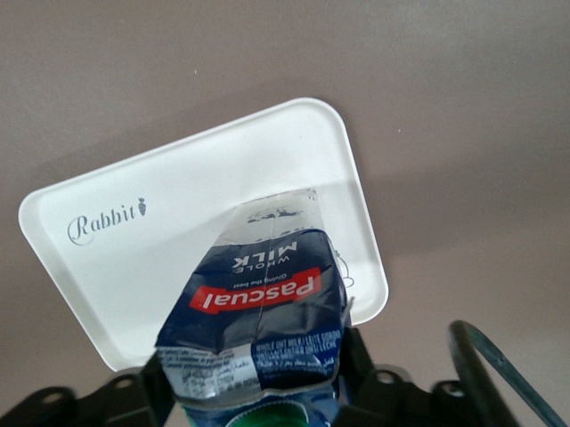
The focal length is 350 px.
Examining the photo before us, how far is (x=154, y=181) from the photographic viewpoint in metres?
0.30

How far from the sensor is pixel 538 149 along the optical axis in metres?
0.29

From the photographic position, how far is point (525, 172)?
0.960 ft

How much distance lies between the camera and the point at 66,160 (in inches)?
11.75

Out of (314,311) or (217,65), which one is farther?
(217,65)

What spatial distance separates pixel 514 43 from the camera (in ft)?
0.85

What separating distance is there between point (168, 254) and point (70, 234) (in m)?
0.09

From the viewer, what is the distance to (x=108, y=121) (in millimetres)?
286

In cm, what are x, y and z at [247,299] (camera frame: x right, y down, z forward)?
(-1.6, 3.3, 13.4)

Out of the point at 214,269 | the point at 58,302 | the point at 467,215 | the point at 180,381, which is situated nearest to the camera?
the point at 180,381

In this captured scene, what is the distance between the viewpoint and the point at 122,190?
0.990 ft

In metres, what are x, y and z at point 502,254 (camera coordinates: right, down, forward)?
(0.201, 0.037, 0.319)

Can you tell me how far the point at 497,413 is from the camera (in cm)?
8.5

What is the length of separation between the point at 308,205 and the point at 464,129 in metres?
0.15

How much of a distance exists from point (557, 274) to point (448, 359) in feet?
0.44

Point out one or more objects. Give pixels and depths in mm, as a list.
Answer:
- tray [134,250]: 320 mm
- milk [259,330]: 114 mm

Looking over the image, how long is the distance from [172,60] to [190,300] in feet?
0.69

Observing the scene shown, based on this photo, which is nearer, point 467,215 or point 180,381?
point 180,381
